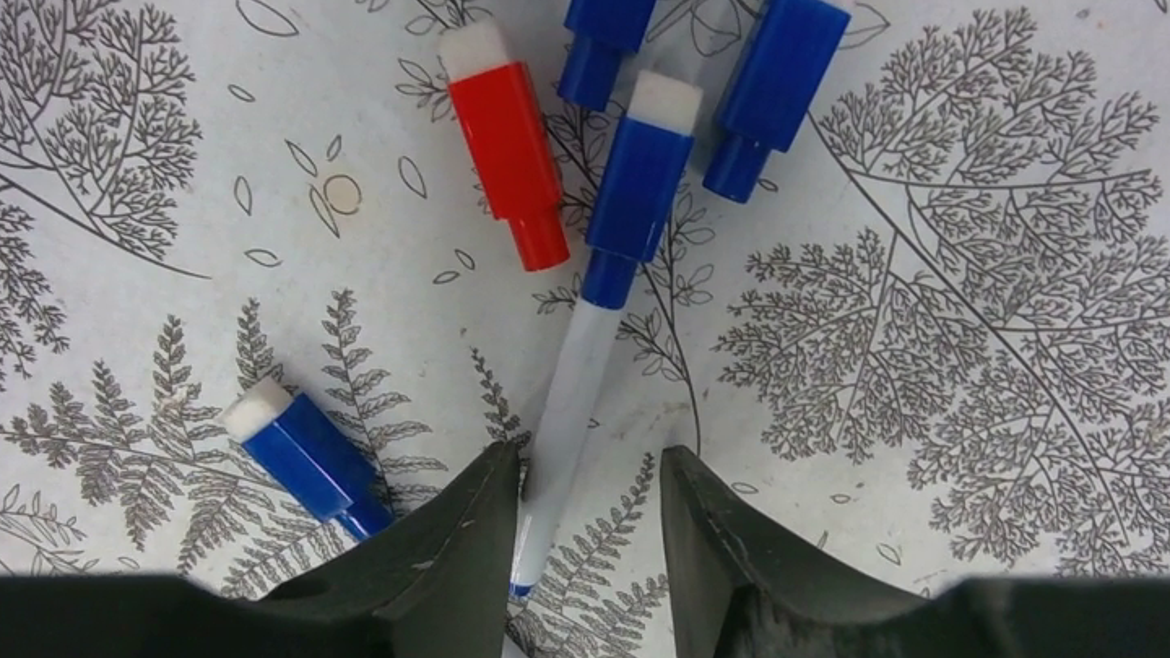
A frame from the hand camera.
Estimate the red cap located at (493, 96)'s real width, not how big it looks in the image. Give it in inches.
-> 0.5 in
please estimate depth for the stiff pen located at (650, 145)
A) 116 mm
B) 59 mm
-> A
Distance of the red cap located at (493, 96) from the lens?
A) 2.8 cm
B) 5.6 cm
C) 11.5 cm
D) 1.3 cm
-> C
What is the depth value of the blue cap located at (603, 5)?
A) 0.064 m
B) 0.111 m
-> B
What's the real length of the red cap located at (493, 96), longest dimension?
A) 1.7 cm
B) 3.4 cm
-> B
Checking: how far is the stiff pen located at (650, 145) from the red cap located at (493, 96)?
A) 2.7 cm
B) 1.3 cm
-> A
